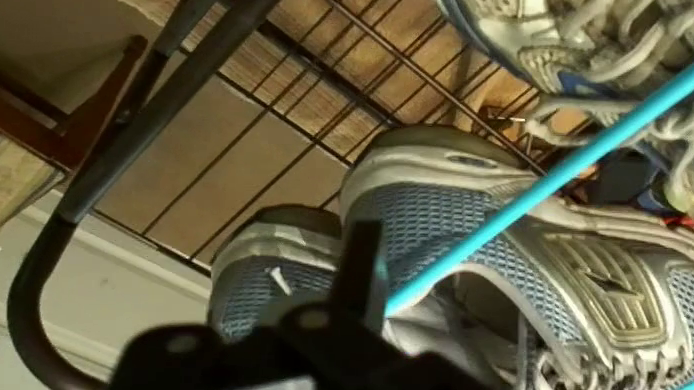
<question>What is the range offset of the point at (492, 114) behind the point at (554, 196)?</question>
<answer>13.8 in</answer>
<question>which is nearer, the point at (510, 287) or the point at (381, 345)</question>
<answer>the point at (381, 345)</answer>
<question>Estimate the distance between the camera and the point at (506, 190).</question>
<answer>13.5 in</answer>
<question>Does the point at (683, 220) lie farther from the camera than the point at (140, 267)? True or false?</question>
<answer>false</answer>
<question>Now find how far the point at (506, 190) is from the point at (510, 287).</question>
<answer>2.1 in</answer>
